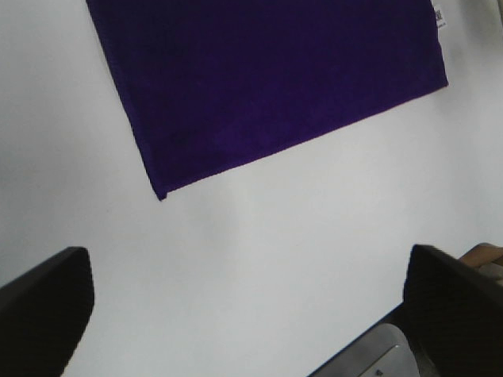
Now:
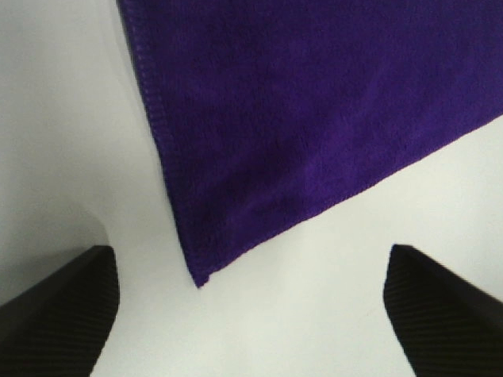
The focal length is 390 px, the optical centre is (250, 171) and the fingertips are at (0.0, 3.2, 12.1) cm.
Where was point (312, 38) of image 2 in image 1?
[228, 47]
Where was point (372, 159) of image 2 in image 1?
[281, 130]
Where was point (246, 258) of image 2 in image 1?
[193, 187]
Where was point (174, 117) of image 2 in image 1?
[136, 99]
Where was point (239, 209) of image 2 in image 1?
[184, 154]
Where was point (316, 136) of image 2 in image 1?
[233, 114]
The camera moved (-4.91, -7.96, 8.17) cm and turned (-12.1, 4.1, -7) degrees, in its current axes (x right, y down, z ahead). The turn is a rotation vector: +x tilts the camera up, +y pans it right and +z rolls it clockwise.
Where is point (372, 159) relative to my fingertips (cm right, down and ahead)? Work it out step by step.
Same point in image 1: (281, 130)
Lens distortion: small
Corrected for the turn = (281, 130) rotated by (12.1, -4.1, 7) degrees = (264, 47)
Disparity in y = 47 − 159 = -112 px
Pixels from centre = 47 − 171 = -124 px
Depth = (focal length × move down − pixels from centre × move ahead) / disparity = (390 × (-7.96) − (-124) × 8.17) / (-112) = (-3104.4 − (-1013.08)) / (-112) = -2091.32 / (-112) = 18.7 cm
Right of the camera = (x − centre x) × depth / focal length = (372 − 250) × 18.7 / 390 = 5.8 cm
Down from the camera = (y − centre y) × depth / focal length = (159 − 171) × 18.7 / 390 = -0.6 cm
Offset = (right, down, depth) − fingertips = (5.8, -0.6, 18.7) − (0.0, 3.2, 12.1) = (5.8, -3.8, 6.6) cm
Would the fingertips close on that exact spot? no
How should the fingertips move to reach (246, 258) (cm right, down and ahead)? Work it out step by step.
Same point in image 1: (193, 187)
Lens distortion: small
Corrected for the turn = (193, 187) rotated by (12.1, -4.1, 7) degrees = (167, 95)
Disparity in y = 95 − 258 = -163 px
Pixels from centre = 95 − 171 = -76 px
Depth = (focal length × move down − pixels from centre × move ahead) / disparity = (390 × (-7.96) − (-76) × 8.17) / (-163) = (-3104.4 − (-620.92)) / (-163) = -2483.48 / (-163) = 15.2 cm
Right of the camera = (x − centre x) × depth / focal length = (246 − 250) × 15.2 / 390 = -0.2 cm
Down from the camera = (y − centre y) × depth / focal length = (258 − 171) × 15.2 / 390 = 3.4 cm
Offset = (right, down, depth) − fingertips = (-0.2, 3.4, 15.2) − (0.0, 3.2, 12.1) = (-0.2, 0.2, 3.1) cm
Would the fingertips close on that exact spot? no
